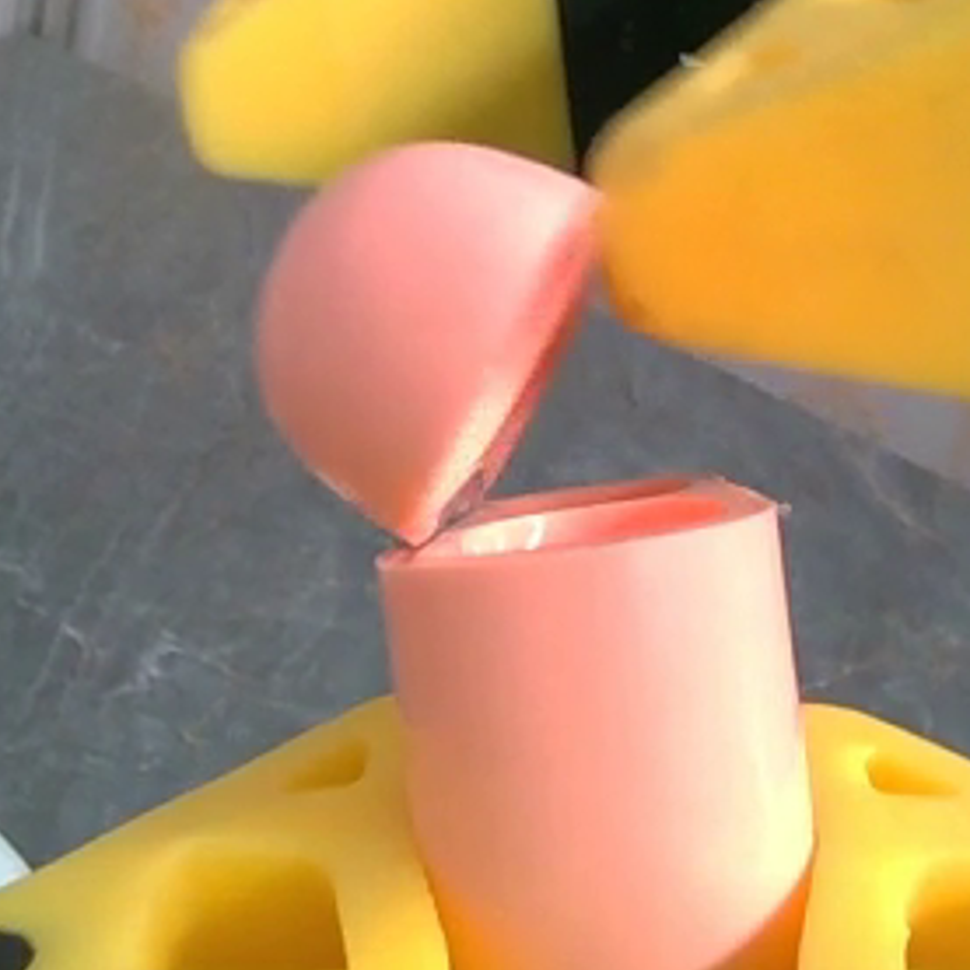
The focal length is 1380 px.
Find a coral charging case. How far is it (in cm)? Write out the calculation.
Pixel: (597, 688)
Opposite edges: (389, 668), (778, 540)
Apparent span = √((778 − 389)² + (668 − 540)²) = 410 px
True span ≈ 2.0 cm
Depth = focal length × true span ÷ apparent span = 1380 × 2.0 ÷ 410 = 6.7 cm
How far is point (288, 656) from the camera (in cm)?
48.0
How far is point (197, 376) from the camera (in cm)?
60.0
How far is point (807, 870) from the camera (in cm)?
6.9
